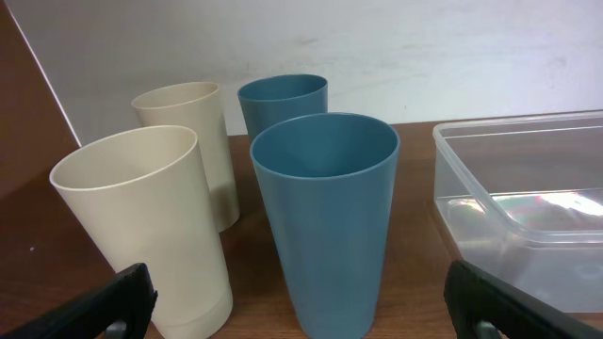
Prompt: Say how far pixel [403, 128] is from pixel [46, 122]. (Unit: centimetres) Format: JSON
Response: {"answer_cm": 70.3}

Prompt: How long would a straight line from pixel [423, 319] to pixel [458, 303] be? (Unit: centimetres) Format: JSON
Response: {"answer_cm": 19.7}

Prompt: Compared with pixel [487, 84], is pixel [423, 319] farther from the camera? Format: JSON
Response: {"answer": false}

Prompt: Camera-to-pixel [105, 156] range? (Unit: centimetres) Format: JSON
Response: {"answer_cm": 23.0}

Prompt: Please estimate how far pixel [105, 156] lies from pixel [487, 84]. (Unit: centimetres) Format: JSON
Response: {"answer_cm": 61.9}

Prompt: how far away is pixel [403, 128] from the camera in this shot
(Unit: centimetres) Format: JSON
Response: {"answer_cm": 59.1}

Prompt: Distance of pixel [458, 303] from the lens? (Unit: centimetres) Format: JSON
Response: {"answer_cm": 8.9}

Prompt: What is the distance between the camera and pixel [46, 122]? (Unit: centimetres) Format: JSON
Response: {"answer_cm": 60.0}

